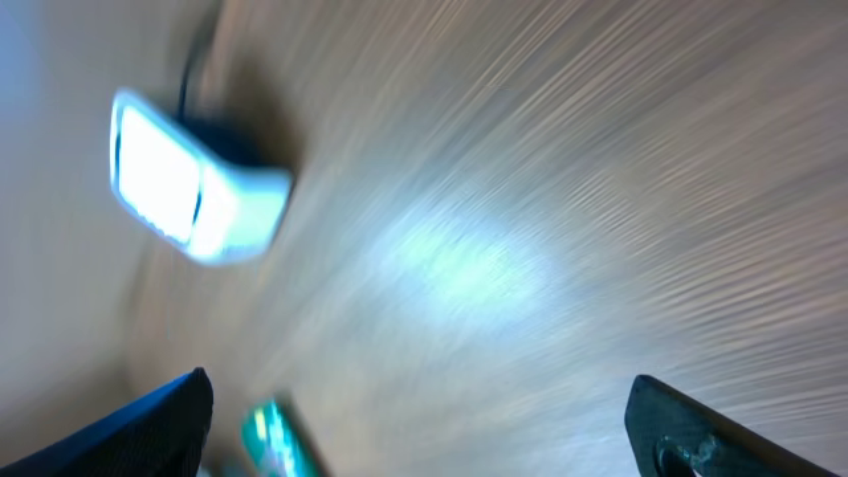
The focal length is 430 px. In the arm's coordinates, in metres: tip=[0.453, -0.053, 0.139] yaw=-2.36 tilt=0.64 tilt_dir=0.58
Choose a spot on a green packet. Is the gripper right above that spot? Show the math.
Green packet: at (278, 451)
Where the gripper would land: (601, 235)
Offset right in the picture ≈ -0.292 m
Offset up in the picture ≈ -0.298 m
Picture right, in the arm's axes = (cos(yaw), sin(yaw)) = (cos(-2.36), sin(-2.36)) = (-0.710, -0.704)
Picture up, in the arm's axes = (-sin(yaw), cos(yaw)) = (0.704, -0.710)
Move = offset right * picture right + offset up * picture up = -0.292 * (-0.710, -0.704) + (-0.298) * (0.704, -0.710) = (-0.002, 0.417) m
New position = tip + move = (0.453, -0.053) + (-0.002, 0.417) = (0.451, 0.364) m
Length of the move = sqrt((-0.002)^2 + 0.417^2) = 0.417 m
Lined up (within 0.02 m)? 0.417 >= 0.02, so no
